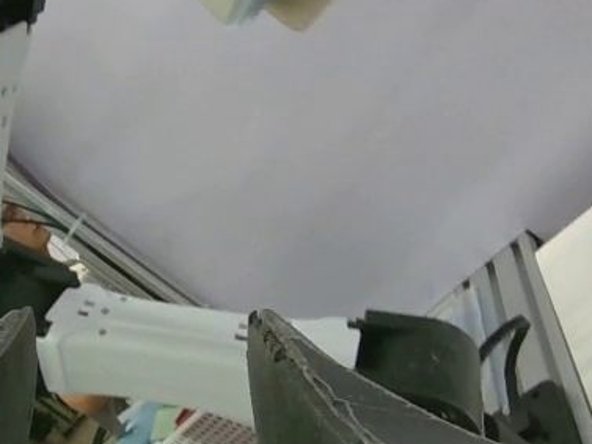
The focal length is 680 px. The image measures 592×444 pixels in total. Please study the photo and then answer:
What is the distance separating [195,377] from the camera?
398 millimetres

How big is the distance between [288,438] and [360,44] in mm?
565

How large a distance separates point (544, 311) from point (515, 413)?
10.7 cm

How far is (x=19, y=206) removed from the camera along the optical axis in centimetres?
71.7

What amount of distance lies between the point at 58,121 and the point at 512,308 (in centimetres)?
47.6

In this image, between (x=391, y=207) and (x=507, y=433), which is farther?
(x=391, y=207)

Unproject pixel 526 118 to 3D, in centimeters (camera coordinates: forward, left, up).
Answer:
(65.0, -19.4, 8.9)

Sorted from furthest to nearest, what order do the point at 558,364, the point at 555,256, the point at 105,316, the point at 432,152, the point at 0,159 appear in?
1. the point at 432,152
2. the point at 555,256
3. the point at 558,364
4. the point at 105,316
5. the point at 0,159

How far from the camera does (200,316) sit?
420 mm

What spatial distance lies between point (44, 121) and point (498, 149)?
1.484ft

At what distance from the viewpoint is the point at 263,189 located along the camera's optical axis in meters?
0.71

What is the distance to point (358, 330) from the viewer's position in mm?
408

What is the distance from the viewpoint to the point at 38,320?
1.353 ft

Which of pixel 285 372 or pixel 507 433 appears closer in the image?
pixel 285 372

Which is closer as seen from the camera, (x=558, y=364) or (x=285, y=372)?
(x=285, y=372)

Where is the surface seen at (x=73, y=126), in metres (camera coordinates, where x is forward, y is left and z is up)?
(0.704, 0.239, 0.104)

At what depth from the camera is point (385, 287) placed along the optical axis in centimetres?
74.6

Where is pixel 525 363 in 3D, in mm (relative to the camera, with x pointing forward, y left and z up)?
(551, -166, -106)

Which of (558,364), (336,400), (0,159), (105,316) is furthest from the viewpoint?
(558,364)

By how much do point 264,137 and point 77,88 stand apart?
0.20 meters

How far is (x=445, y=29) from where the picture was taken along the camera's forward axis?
622 millimetres

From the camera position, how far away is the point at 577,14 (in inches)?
23.91

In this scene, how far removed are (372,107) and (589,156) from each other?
0.19 meters
